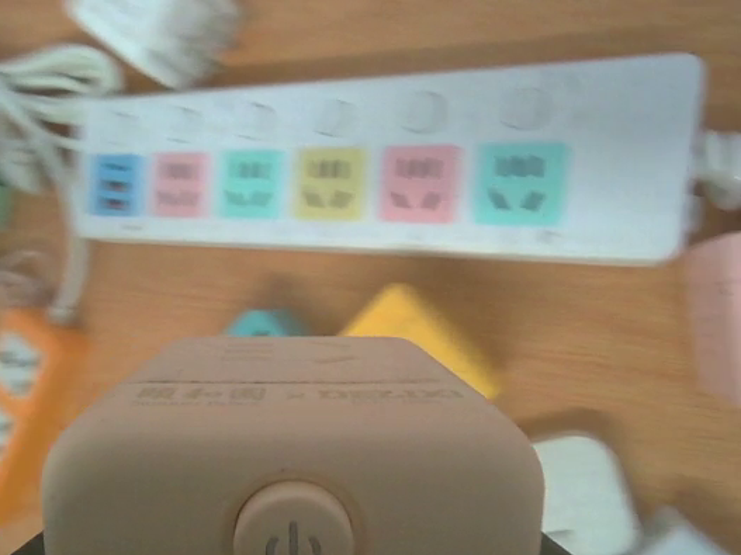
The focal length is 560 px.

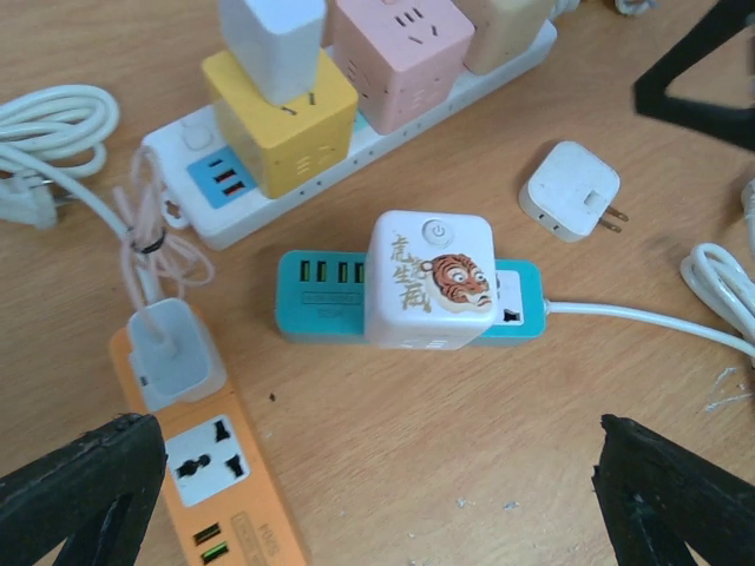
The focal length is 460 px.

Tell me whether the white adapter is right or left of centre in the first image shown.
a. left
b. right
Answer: a
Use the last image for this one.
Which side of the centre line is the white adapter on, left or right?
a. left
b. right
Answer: b
